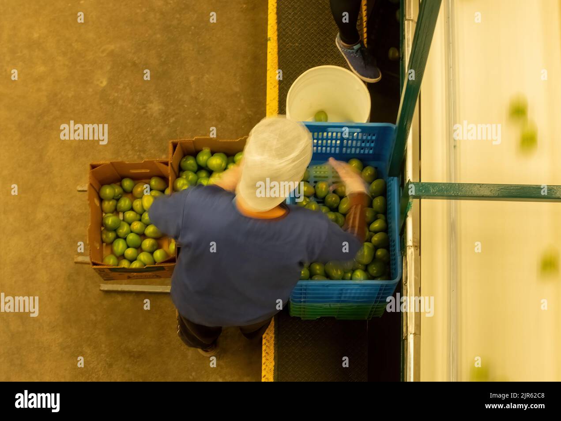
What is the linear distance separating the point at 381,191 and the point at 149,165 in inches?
60.8

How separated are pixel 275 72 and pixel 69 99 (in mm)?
1771

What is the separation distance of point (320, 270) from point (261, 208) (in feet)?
3.38

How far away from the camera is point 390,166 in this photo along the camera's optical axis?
2.83m

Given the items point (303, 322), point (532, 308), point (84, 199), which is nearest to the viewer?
point (532, 308)

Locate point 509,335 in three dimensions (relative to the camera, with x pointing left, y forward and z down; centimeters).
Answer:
(-105, 228, 57)

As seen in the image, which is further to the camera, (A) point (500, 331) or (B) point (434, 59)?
(B) point (434, 59)

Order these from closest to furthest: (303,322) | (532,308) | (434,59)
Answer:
(532,308), (434,59), (303,322)

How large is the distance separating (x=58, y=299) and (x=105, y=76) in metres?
1.83

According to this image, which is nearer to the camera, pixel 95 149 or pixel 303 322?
pixel 303 322

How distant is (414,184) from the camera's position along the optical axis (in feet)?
7.15

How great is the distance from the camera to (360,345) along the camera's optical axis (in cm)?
322

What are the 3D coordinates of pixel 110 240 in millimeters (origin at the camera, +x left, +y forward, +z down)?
(1151, 3375, 203)

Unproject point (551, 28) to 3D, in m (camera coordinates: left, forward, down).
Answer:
(-1.40, 2.58, -0.94)

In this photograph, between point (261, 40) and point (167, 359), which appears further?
point (261, 40)

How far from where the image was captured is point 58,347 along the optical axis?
359 centimetres

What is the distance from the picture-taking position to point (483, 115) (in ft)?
8.41

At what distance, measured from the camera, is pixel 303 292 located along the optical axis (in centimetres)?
273

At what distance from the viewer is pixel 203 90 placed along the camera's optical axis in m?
4.09

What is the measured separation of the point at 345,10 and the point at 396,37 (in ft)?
2.24

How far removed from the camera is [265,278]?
2.10m

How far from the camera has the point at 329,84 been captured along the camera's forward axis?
128 inches

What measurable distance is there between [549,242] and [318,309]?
1.27 meters
